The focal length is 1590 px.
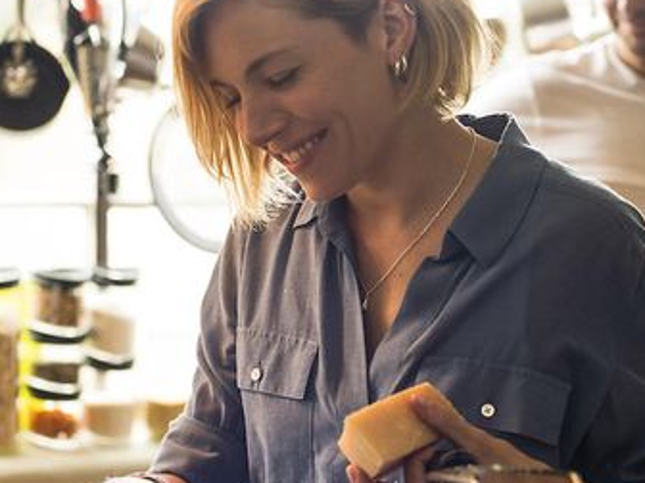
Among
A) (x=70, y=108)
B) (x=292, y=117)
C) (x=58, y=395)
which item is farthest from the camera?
(x=70, y=108)

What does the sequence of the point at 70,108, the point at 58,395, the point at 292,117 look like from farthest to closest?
the point at 70,108 → the point at 58,395 → the point at 292,117

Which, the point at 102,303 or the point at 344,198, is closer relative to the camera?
the point at 344,198

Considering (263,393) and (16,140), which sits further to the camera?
(16,140)

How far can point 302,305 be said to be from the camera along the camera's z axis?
1663 millimetres

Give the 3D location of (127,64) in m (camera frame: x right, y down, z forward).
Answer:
(-0.40, -0.37, 3.27)

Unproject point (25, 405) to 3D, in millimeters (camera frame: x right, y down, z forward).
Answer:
(-630, 349, 3356)

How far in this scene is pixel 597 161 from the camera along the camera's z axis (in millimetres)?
2679

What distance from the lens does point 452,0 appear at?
5.29 feet

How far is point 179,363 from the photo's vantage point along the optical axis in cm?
392

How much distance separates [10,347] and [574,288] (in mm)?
1884

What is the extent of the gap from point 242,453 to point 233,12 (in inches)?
19.4

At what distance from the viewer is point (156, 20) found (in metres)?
3.35

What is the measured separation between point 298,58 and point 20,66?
1.82 m

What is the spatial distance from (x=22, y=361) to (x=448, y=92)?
1.92 m

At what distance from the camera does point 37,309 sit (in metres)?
3.26

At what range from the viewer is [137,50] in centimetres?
327

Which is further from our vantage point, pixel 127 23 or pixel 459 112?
pixel 127 23

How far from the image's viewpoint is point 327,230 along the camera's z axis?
1656mm

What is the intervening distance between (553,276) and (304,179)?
256mm

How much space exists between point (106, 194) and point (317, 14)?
200 centimetres

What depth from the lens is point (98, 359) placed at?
10.8ft

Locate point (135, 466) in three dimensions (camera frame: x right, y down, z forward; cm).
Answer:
(-38, 46, 323)
